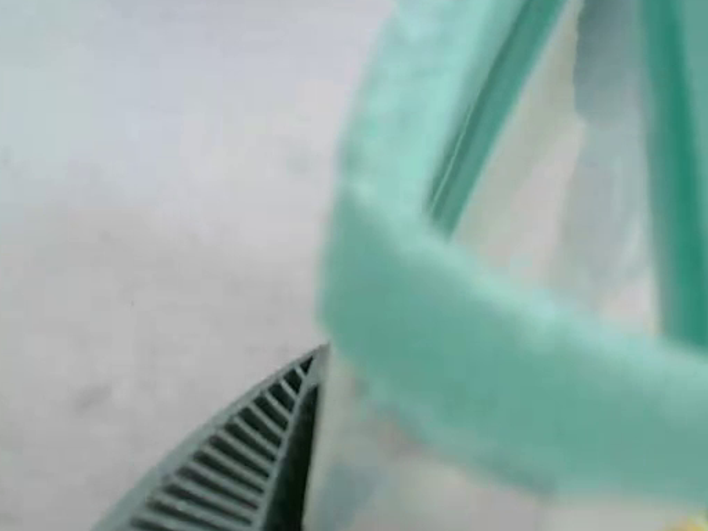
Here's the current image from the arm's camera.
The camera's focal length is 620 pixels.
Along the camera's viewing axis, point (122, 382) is 24.4 cm out.
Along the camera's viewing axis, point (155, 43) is 35.2 cm out.
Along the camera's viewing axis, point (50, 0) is 36.1 cm out.
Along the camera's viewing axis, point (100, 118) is 31.8 cm out.
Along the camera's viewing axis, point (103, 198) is 29.1 cm out.
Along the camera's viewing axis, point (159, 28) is 35.9 cm out.
